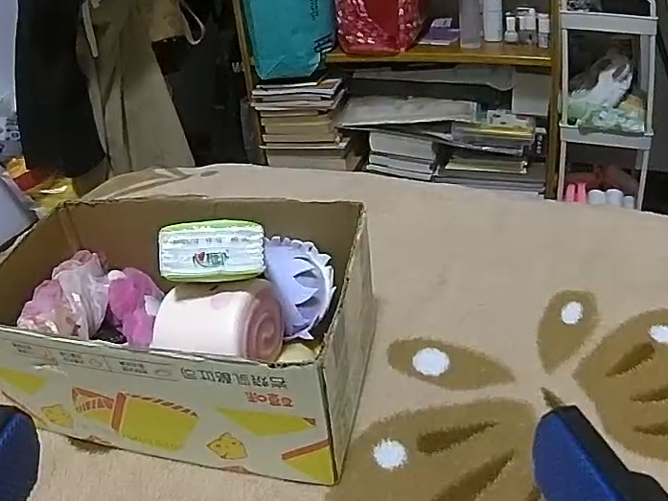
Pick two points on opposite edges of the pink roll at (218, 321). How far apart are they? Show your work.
True span ≈ 3.9 cm
Edges: (215, 356), (223, 283)
Span in the image = √((223 − 215)² + (356 − 283)²) = 73 px
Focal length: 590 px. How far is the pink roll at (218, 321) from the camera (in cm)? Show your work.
Distance from the camera = focal length × true span ÷ span in the image = 590 × 3.9 ÷ 73 = 31.5 cm
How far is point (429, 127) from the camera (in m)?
1.253
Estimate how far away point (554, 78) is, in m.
1.063
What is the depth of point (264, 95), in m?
1.293
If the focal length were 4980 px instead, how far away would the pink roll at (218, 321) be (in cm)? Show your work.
Distance from the camera = focal length × true span ÷ span in the image = 4980 × 3.9 ÷ 73 = 266.1 cm
